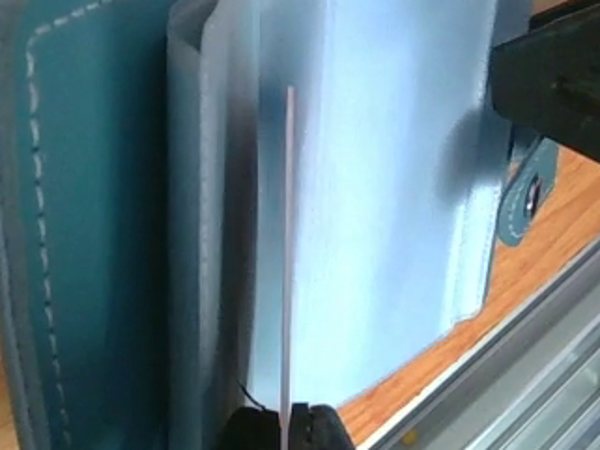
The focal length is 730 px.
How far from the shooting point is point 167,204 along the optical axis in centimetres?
9.8

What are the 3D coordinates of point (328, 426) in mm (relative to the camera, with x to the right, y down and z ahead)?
(3, 23, 86)

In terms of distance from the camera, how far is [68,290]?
0.275 ft

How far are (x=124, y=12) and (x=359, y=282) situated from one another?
8.0 centimetres

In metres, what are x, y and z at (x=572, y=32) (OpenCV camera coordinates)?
(0.052, -0.037, 0.140)

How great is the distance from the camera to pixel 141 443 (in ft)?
0.328

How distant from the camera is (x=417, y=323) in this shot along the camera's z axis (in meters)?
0.173

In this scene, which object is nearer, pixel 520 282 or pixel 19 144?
pixel 19 144

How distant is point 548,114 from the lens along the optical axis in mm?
153

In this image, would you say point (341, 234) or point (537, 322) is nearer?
point (341, 234)

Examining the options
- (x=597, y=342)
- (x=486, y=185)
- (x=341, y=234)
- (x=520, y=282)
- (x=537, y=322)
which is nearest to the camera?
(x=341, y=234)

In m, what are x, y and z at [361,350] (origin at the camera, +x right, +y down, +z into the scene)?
(0.013, 0.027, 0.161)

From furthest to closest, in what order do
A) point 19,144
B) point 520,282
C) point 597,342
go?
point 597,342 → point 520,282 → point 19,144

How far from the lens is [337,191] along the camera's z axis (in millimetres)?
136

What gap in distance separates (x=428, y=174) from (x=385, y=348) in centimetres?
4.1

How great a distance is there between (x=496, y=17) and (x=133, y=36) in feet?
0.286

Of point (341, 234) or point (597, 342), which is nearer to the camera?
point (341, 234)

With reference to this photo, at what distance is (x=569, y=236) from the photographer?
23.6cm

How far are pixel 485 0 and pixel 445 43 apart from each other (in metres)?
0.014

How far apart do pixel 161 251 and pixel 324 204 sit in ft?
0.139

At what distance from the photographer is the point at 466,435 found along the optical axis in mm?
245

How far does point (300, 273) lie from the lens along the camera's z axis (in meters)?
0.137

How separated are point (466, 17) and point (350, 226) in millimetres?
47
